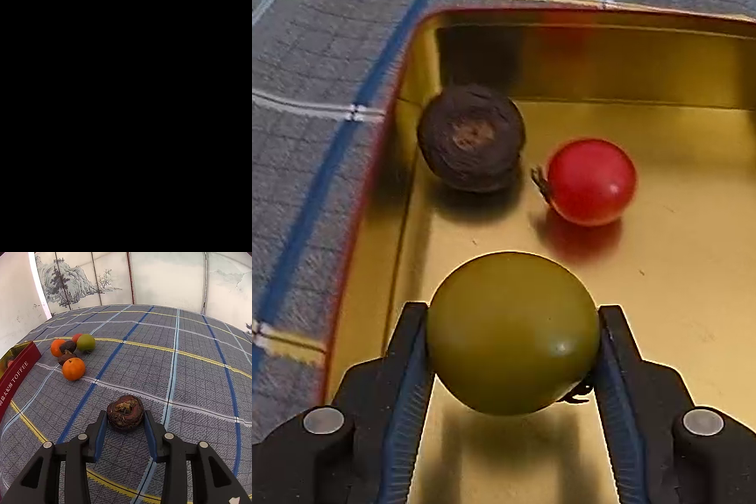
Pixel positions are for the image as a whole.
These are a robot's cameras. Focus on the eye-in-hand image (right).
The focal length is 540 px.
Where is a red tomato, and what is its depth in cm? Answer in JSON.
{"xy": [591, 182], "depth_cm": 17.7}
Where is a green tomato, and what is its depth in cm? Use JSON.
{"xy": [512, 331], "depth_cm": 9.9}
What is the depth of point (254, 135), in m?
0.23
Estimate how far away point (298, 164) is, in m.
0.22
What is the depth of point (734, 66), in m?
0.21
